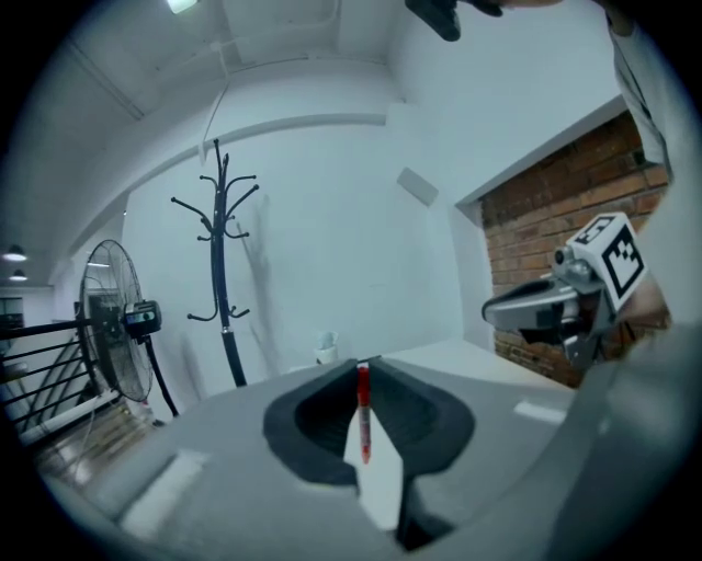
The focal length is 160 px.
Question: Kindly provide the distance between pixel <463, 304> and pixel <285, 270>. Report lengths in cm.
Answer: about 85.2 centimetres

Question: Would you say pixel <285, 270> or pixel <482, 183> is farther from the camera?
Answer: pixel <285, 270>

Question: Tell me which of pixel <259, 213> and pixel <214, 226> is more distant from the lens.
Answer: pixel <259, 213>

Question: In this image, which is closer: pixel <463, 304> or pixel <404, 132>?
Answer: pixel <463, 304>

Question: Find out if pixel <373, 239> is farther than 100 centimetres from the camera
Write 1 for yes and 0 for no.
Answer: 0

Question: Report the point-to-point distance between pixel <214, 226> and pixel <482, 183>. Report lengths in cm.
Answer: about 106.3 centimetres

